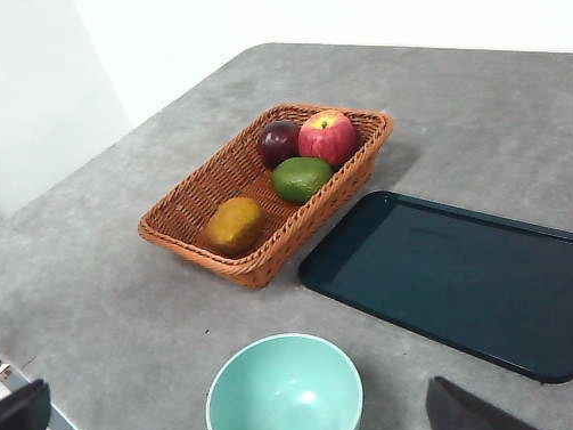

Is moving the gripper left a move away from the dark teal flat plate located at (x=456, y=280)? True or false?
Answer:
True
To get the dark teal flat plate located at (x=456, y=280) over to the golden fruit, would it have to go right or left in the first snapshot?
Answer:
Left
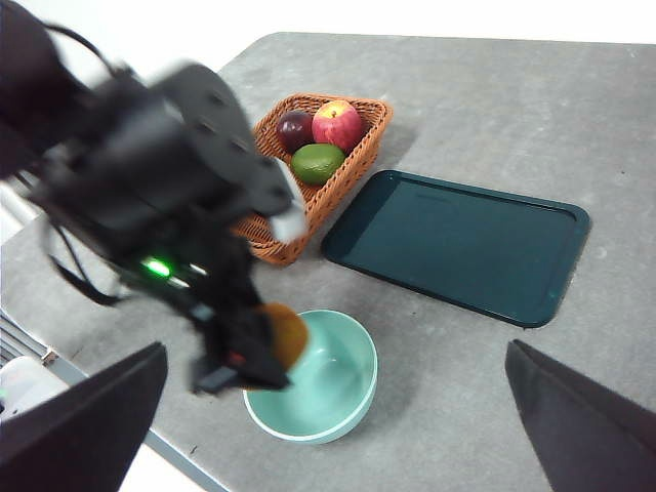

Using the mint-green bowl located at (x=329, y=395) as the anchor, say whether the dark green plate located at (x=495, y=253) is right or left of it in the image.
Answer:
Right
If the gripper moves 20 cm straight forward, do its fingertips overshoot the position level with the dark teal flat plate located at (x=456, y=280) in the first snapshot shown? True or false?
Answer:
False
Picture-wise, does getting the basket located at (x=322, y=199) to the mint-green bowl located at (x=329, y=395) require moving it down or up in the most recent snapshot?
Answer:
Down
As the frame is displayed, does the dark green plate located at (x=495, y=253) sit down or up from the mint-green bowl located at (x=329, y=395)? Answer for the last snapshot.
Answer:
Up
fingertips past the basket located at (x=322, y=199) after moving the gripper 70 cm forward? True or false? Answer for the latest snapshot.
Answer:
True
